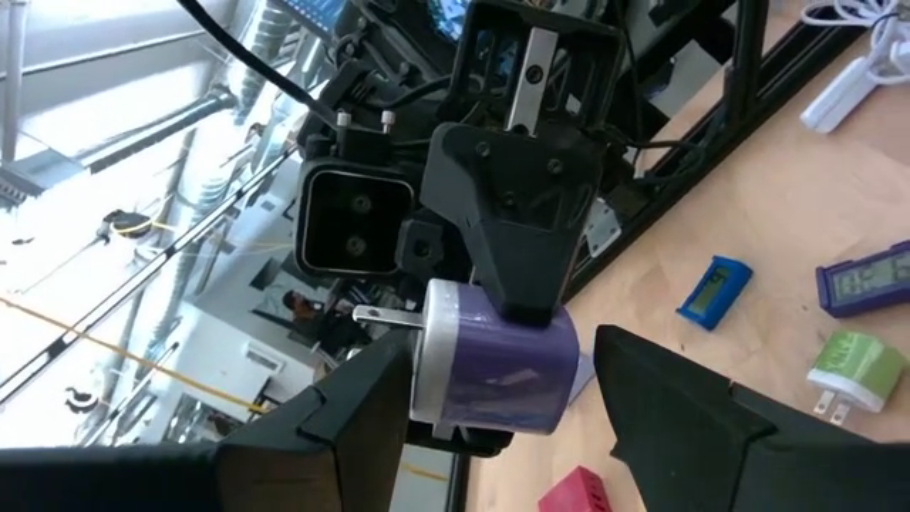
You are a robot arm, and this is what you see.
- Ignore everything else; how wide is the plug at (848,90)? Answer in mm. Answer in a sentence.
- From the image, the width of the plug at (848,90) is estimated at 27 millimetres.
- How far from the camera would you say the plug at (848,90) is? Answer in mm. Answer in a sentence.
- The photo places the plug at (848,90) at a depth of 375 millimetres.
